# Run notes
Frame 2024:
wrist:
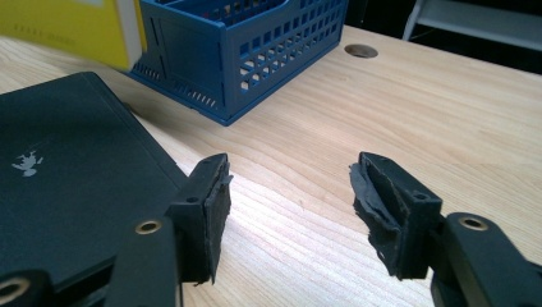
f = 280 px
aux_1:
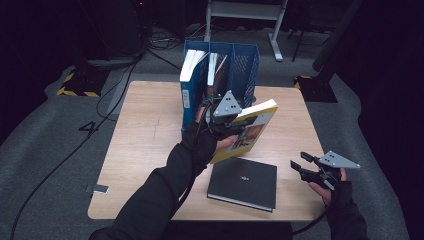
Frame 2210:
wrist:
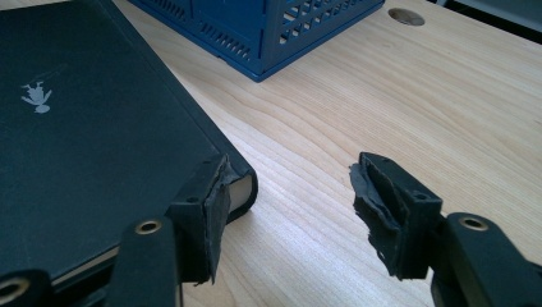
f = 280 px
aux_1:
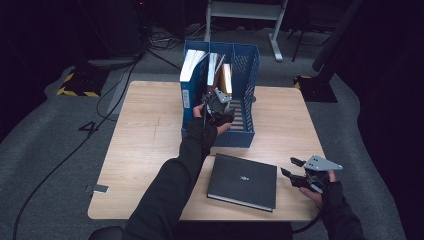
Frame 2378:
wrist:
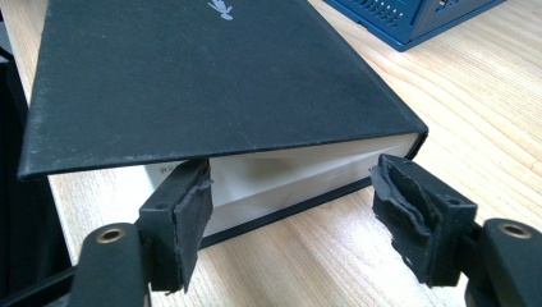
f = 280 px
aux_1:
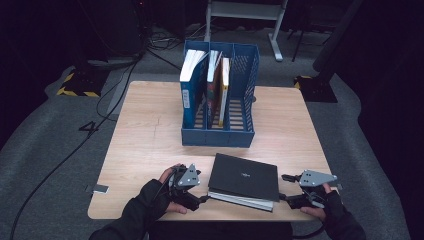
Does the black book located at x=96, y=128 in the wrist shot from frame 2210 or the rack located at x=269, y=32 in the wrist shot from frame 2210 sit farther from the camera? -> rack
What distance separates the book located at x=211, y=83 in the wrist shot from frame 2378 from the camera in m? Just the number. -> 0.107
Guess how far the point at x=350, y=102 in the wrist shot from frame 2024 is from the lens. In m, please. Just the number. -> 0.311
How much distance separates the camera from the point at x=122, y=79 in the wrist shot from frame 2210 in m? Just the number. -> 0.161
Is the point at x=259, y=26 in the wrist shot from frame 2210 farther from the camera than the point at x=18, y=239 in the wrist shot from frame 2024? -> yes
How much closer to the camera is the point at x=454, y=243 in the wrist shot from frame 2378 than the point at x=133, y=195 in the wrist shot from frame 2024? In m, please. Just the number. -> 0.091
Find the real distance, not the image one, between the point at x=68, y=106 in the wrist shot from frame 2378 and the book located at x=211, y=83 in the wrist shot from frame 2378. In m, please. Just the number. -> 0.047
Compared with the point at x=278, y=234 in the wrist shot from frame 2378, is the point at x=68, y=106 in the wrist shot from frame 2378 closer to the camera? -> yes
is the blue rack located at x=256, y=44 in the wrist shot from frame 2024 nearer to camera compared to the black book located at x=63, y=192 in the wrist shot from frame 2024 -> no
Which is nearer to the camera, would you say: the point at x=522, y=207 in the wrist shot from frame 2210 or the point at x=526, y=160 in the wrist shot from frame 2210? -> point at x=522, y=207 in the wrist shot from frame 2210
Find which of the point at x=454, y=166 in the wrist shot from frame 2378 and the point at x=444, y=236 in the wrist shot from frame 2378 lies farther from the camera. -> point at x=454, y=166 in the wrist shot from frame 2378
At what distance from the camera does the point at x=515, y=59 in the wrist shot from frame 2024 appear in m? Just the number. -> 1.678
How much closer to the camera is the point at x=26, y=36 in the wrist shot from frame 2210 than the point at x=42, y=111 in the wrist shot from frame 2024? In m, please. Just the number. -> 0.036
